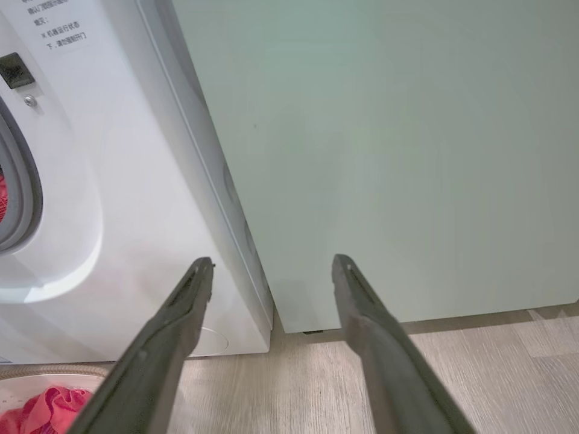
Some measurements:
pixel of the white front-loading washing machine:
(125, 181)
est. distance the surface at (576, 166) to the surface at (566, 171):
9 mm
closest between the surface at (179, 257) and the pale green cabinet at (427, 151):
the pale green cabinet at (427, 151)
